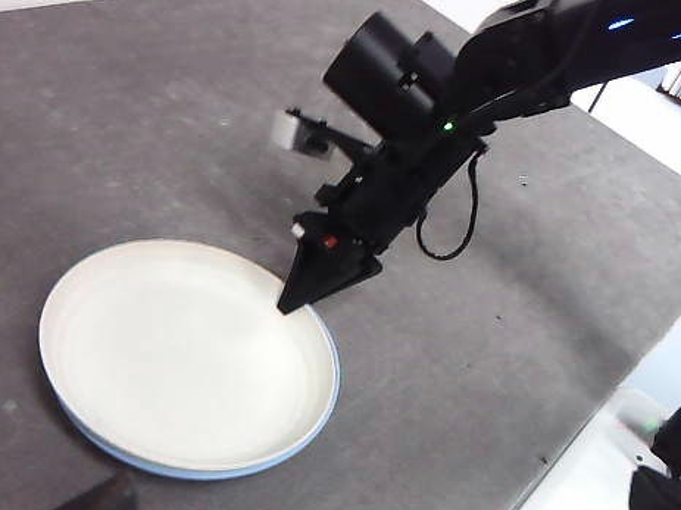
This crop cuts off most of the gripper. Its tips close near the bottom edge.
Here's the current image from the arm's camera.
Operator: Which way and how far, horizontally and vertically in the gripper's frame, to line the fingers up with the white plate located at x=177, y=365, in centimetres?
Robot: left: 15.8 / down: 13.0
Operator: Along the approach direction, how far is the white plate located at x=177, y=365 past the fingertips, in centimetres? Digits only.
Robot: 35.4
